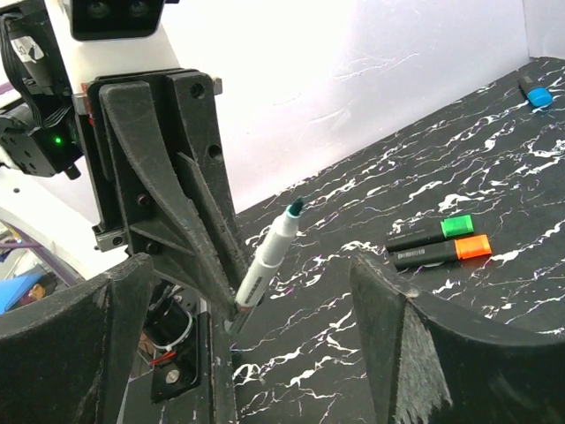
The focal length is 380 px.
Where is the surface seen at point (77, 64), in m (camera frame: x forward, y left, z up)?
(0.180, 0.099, 0.071)

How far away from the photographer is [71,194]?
0.721 metres

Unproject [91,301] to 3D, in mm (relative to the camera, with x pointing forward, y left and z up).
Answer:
(93, 48, -22)

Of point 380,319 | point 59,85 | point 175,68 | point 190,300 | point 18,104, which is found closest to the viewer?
point 380,319

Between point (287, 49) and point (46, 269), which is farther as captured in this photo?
point (46, 269)

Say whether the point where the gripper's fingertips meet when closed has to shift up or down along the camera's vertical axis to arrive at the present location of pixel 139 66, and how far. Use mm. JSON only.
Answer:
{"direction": "up", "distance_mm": 95}

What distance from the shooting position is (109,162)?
19.3 cm

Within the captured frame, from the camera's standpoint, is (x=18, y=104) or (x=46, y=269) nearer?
(x=18, y=104)

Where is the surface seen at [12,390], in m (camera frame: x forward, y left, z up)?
(0.063, 0.046, -0.031)

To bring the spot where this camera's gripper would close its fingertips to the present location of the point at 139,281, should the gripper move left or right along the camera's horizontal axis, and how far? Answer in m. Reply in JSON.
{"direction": "left", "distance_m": 0.036}

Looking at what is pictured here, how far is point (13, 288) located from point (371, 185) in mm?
771

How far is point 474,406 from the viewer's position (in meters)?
0.062

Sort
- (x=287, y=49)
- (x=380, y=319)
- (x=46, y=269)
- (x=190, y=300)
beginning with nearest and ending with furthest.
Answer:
(x=380, y=319) < (x=190, y=300) < (x=287, y=49) < (x=46, y=269)

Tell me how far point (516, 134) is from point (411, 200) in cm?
19.2

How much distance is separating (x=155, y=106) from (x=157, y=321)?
37.8 centimetres

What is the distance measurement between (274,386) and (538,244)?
12.90 inches

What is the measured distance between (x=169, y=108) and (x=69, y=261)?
35.0cm

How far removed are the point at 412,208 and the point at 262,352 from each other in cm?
29.0

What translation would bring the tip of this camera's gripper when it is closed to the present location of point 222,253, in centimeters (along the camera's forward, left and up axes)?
(3.8, 1.7, -0.1)

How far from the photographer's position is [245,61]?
2.208 ft

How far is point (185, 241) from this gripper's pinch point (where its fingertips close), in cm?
5.3

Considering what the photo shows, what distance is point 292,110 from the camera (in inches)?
28.73

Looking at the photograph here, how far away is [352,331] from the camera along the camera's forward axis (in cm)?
43.6

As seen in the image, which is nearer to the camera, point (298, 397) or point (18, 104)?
point (18, 104)

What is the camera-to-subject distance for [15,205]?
44.2cm

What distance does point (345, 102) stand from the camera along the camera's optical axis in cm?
74.3

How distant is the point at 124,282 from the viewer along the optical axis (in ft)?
0.373
